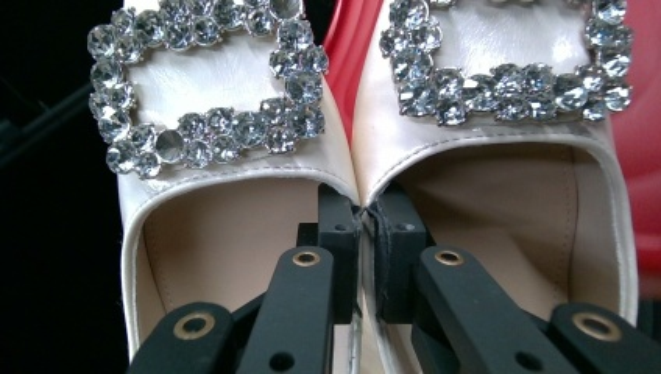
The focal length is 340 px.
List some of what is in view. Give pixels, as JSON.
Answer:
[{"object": "square rhinestone buckle", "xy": [206, 86]}, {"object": "shoes", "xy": [359, 194]}]

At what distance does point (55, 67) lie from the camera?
84.1 cm

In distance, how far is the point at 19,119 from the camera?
0.835 metres

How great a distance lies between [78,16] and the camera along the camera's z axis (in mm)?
821

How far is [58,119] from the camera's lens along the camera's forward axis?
87.5 cm

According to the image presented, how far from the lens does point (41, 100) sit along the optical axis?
2.801 ft
